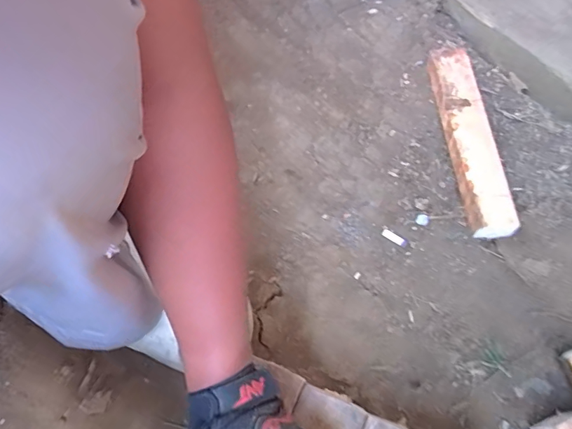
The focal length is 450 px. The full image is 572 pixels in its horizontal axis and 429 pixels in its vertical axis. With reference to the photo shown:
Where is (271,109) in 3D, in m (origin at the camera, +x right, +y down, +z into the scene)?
(-0.020, -0.143, 0.613)

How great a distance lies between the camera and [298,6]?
655 millimetres

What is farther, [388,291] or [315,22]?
[315,22]

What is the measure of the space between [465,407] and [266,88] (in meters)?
0.454

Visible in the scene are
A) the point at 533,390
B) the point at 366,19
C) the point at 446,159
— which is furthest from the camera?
the point at 366,19

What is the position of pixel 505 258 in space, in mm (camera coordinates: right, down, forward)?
(251, 50, 514)

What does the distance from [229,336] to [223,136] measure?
14.2 centimetres

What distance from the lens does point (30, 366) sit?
0.501 metres

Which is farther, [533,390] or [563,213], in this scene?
[563,213]

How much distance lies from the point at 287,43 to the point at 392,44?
154 millimetres

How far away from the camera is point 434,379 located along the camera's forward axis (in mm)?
476

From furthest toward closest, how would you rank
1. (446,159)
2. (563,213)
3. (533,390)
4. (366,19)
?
(366,19), (446,159), (563,213), (533,390)

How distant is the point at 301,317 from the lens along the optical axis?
506 mm

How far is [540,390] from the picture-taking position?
1.501ft

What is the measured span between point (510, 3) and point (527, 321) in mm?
436

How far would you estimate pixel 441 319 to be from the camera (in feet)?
1.649

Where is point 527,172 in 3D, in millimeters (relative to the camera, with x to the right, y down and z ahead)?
(308, -53, 576)

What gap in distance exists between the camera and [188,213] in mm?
296

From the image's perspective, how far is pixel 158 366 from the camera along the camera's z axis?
1.594ft

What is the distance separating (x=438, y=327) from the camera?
500 millimetres

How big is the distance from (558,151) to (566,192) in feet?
0.188

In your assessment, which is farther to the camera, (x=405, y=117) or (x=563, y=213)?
(x=405, y=117)

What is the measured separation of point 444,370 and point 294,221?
0.237 meters
